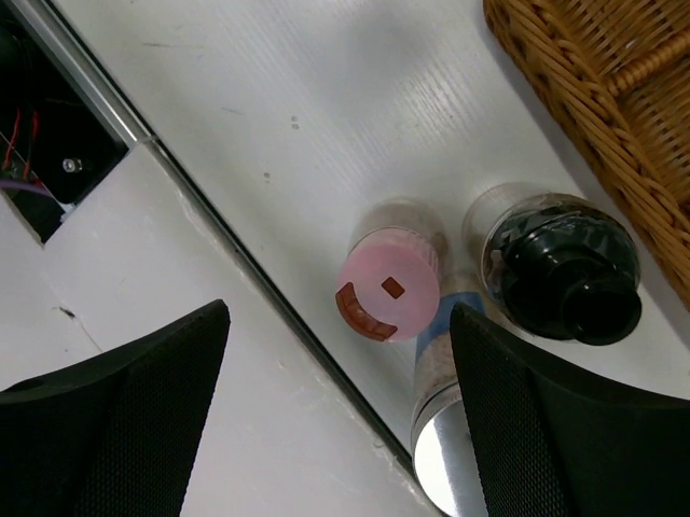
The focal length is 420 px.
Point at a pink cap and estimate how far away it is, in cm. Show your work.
Position in the image: (389, 291)
Edges: (337, 284), (439, 284)
Span in the image = 439 - 337 = 102 px
Real span: about 4.4 cm
Depth = focal length * real span / span in the image = 420 * 4.4 / 102 = 18.1 cm
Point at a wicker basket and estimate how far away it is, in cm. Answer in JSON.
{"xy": [605, 61], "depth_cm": 23.7}
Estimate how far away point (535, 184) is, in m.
0.26
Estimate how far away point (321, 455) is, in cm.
33.1
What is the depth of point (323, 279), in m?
0.30
